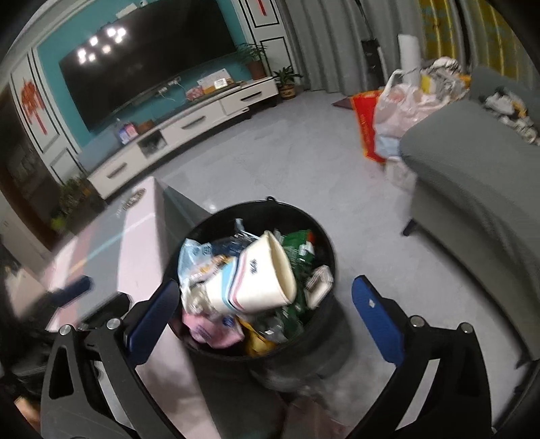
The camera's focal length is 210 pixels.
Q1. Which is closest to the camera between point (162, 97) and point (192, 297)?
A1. Point (192, 297).

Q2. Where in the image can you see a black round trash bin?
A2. (322, 234)

